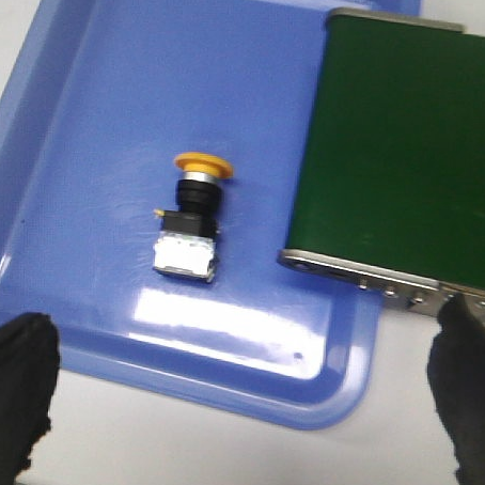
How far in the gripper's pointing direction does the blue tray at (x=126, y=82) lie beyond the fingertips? 302 millimetres
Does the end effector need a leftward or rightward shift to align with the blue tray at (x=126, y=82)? left
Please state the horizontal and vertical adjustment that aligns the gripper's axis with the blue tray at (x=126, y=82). 86 millimetres to the left, 39 millimetres up
